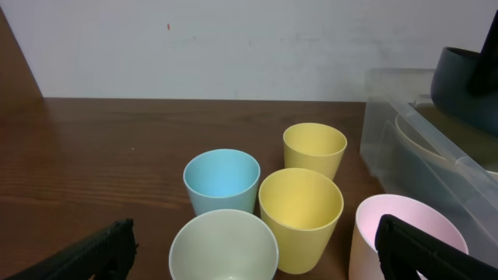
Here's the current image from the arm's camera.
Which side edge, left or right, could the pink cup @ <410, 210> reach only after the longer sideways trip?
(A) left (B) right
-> A
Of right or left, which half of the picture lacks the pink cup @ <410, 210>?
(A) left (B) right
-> A
